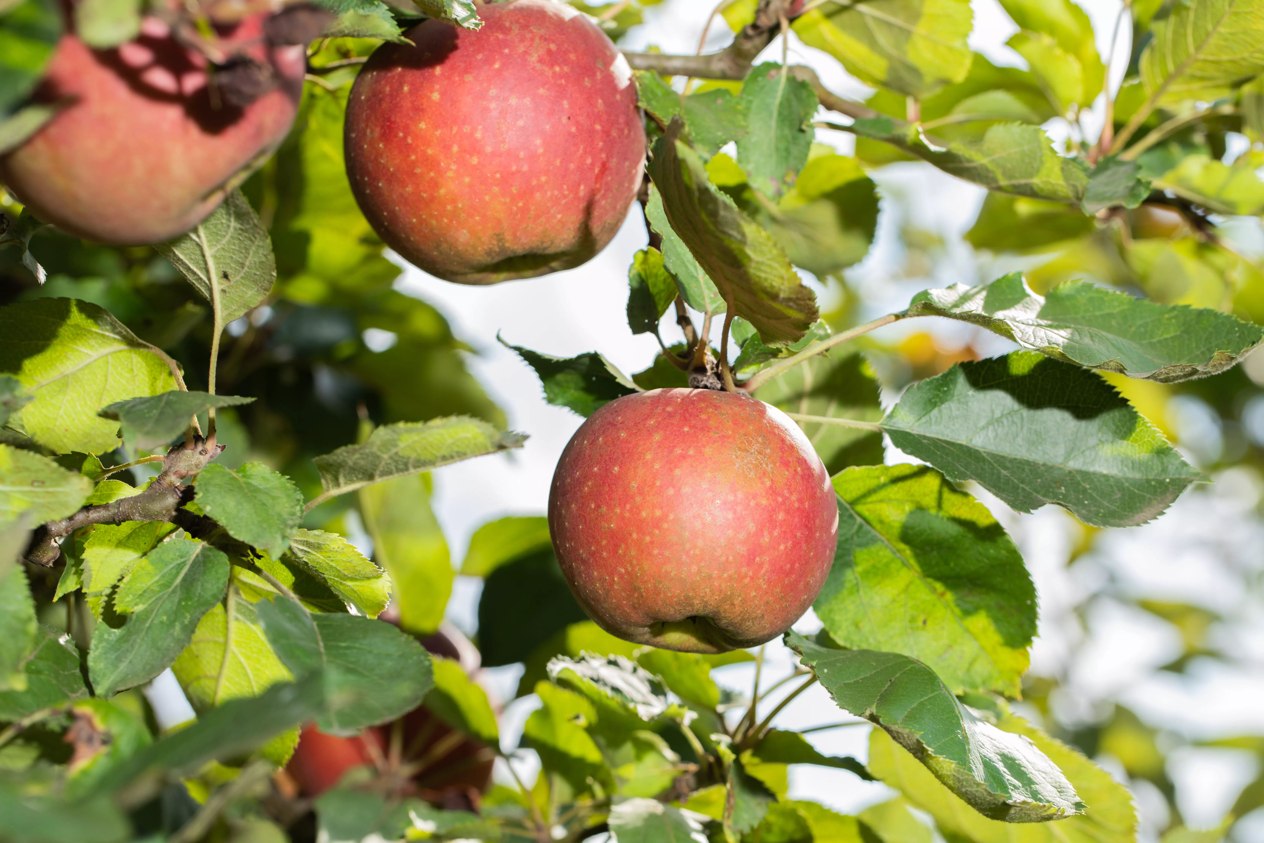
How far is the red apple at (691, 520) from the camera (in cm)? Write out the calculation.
Edges: (548, 520), (837, 520)
Actual size ≈ 6.6 cm
Size in pixels = 837 − 548 = 289 px
Focal length ≈ 3490 px
Depth = focal length × actual size ÷ size in pixels = 3490 × 6.6 ÷ 289 = 79.7 cm
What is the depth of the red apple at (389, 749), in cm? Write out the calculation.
Edges: (288, 763), (493, 762)
Actual size ≈ 5.9 cm
Size in pixels = √((493 − 288)² + (763 − 762)²) = 205 px
Depth = focal length × actual size ÷ size in pixels = 3490 × 5.9 ÷ 205 = 100.4 cm
